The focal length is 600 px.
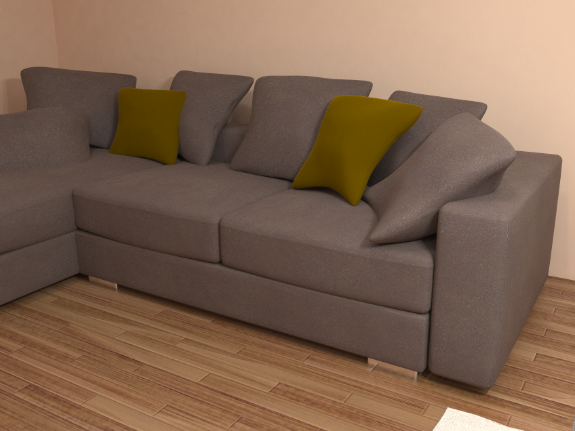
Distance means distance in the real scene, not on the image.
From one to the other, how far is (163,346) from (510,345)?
1504 mm

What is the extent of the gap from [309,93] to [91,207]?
4.36 feet

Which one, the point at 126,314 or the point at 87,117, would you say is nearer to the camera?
the point at 126,314

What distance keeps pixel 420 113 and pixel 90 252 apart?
1.90 metres

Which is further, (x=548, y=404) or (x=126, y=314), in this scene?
(x=126, y=314)

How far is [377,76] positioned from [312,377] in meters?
2.02

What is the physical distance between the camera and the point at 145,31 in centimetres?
462

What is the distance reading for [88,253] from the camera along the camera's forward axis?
334cm

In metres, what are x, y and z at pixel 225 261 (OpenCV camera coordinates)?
(-0.29, 0.21, 2.81)

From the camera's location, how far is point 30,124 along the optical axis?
144 inches

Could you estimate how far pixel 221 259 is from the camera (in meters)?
2.87

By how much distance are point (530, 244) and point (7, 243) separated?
246 centimetres

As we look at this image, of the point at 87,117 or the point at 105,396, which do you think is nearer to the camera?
the point at 105,396

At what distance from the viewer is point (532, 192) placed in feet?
7.93

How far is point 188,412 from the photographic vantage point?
2278mm

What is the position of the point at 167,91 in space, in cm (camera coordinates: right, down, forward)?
(-79, -82, 398)

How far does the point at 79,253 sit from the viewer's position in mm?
3379

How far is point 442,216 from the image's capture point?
2.19 metres

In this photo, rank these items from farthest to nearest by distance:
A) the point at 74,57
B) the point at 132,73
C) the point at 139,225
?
the point at 74,57 → the point at 132,73 → the point at 139,225

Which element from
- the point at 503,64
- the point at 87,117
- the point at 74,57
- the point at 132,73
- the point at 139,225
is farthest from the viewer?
the point at 74,57

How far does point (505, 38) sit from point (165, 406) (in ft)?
8.38

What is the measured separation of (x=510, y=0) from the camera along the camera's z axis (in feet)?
10.5

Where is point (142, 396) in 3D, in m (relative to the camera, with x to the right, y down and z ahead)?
(-0.56, 0.71, 2.38)
